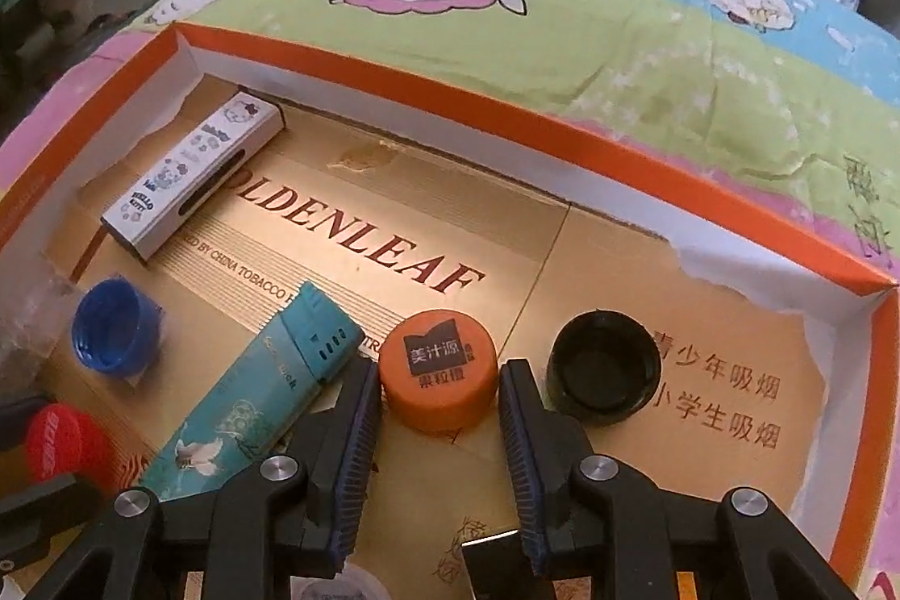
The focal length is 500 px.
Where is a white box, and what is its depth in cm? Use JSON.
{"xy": [221, 144], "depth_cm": 16.6}
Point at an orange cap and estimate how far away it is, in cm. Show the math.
Position in the image: (436, 360)
Edges: (430, 310), (447, 431)
Apparent size = √((447 − 430)² + (431 − 310)²) = 122 px
Actual size ≈ 3.1 cm
Distance from the camera = focal length × actual size / apparent size = 500 × 3.1 / 122 = 12.7 cm
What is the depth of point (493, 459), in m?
0.118
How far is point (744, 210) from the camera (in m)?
0.125
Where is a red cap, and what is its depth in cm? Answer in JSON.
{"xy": [64, 439], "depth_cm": 10.8}
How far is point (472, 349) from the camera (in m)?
0.120
